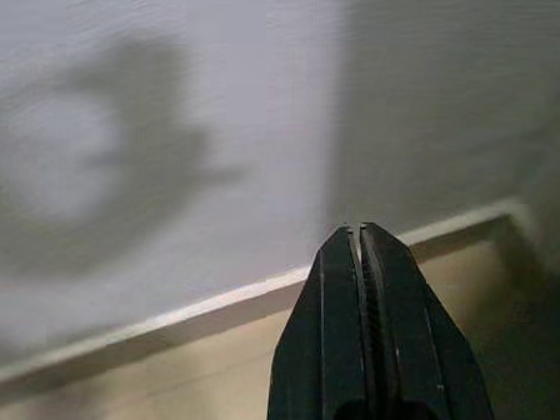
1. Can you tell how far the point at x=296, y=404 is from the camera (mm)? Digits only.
70
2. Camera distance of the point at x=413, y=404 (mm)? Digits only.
71
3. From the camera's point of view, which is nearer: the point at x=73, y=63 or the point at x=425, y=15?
point at x=73, y=63
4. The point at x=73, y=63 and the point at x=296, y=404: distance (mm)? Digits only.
317
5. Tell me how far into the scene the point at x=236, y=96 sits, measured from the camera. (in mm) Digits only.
404
